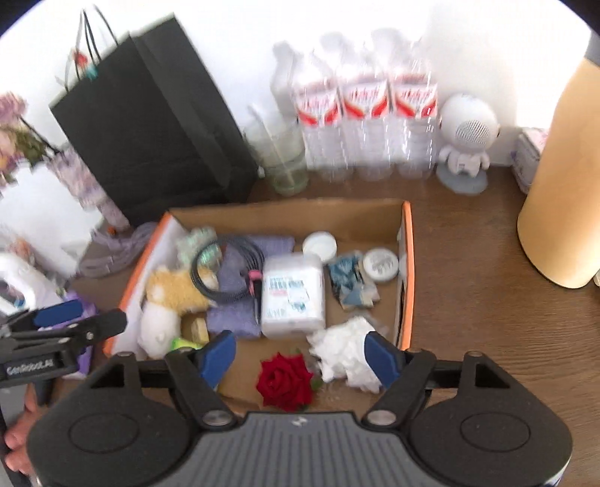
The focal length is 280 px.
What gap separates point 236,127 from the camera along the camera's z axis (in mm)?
390

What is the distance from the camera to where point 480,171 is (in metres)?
0.332

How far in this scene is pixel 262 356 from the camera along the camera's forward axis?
291mm

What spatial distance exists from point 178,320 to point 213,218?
13.9 cm

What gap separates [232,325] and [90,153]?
0.368 meters

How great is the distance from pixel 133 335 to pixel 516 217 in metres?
0.531

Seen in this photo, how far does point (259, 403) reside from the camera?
26.3cm

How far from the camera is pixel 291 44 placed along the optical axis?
261 millimetres

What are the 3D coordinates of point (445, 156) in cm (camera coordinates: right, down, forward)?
(20.2, -15.8, 33.0)

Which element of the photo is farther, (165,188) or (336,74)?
(165,188)

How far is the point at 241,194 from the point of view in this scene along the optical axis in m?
0.419

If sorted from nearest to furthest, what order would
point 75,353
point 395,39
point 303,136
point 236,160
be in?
point 75,353 < point 395,39 < point 303,136 < point 236,160

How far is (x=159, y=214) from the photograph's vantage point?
43.9 centimetres

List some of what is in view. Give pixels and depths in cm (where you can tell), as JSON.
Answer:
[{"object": "open cardboard box", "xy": [407, 270], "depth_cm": 22.9}, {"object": "glass jar", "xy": [281, 161]}, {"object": "black paper bag", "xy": [150, 124], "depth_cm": 28.0}, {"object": "tall tan cylinder", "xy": [559, 180]}, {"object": "brown wooden table", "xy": [469, 300], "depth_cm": 26.0}, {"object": "small white figurine", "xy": [467, 139], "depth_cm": 27.1}]

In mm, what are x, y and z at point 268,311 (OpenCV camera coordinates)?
(-33, 41, 274)

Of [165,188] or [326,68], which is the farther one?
[165,188]

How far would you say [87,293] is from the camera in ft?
1.484

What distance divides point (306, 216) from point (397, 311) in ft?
0.492
